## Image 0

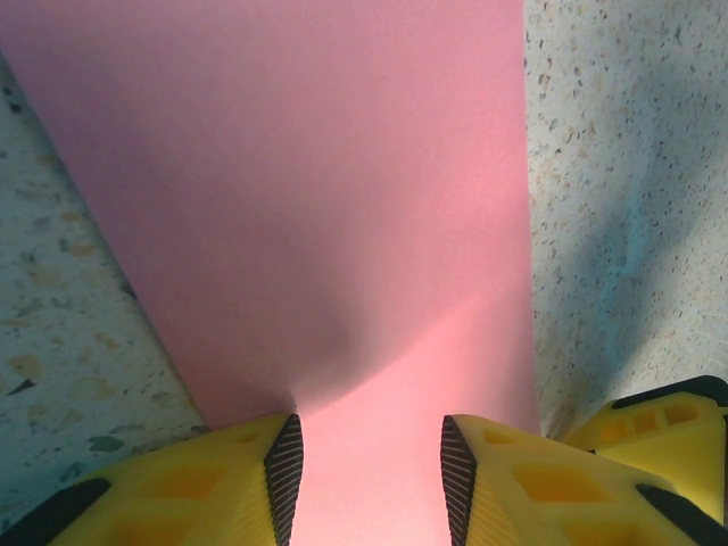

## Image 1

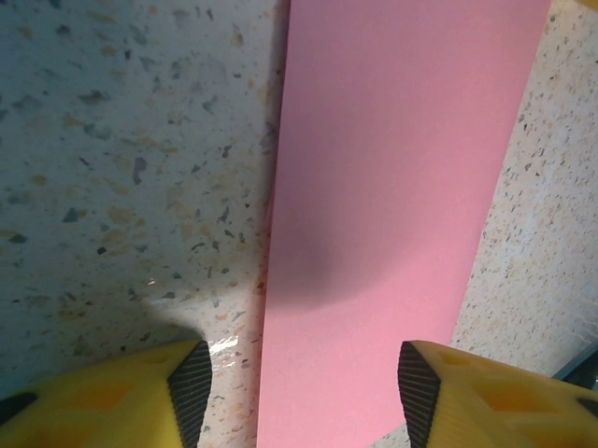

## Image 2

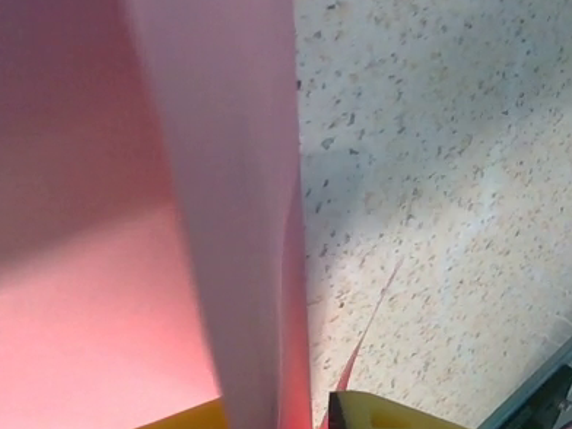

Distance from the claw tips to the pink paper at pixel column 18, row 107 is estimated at 7 centimeters.
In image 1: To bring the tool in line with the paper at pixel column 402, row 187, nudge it right.
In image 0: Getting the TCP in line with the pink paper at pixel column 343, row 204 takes 1 centimeter to the left and 5 centimeters up.
